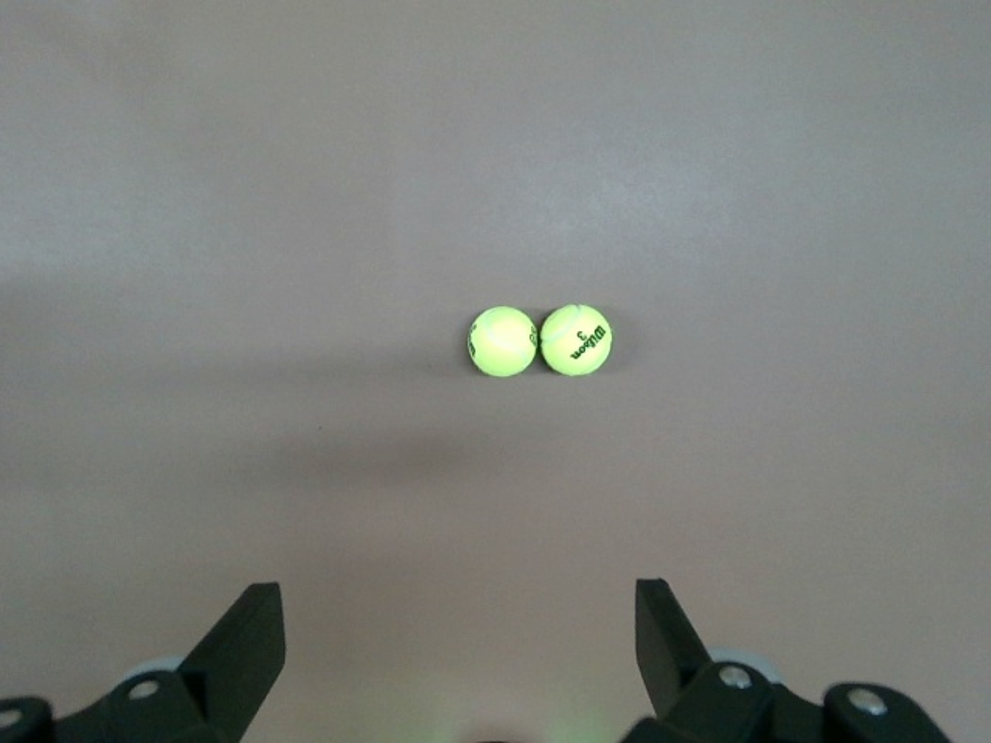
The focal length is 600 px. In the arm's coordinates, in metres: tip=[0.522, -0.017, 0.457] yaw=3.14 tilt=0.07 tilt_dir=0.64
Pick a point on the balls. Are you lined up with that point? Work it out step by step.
Balls: pixel (504, 342)
Going straight down, the gripper lands at: (507, 368)
Gap right in the image ≈ -0.003 m
Gap up in the image ≈ 0.025 m
Image right, in the arm's axes = (cos(yaw), sin(yaw)) = (cos(3.14), sin(3.14)) = (-1.000, 0.002)
Image up, in the arm's axes = (-sin(yaw), cos(yaw)) = (-0.002, -1.000)
Move = gap right × image right + gap up × image up = -0.003 × (-1.000, 0.002) + 0.025 × (-0.002, -1.000) = (0.003, -0.025) m
New position = tip + move = (0.522, -0.017) + (0.003, -0.025) = (0.525, -0.042) m
Distance to move = √(0.003² + (-0.025)²) = 0.025 m
Lined up (within 0.02 m)? 0.025 ≥ 0.02, so no
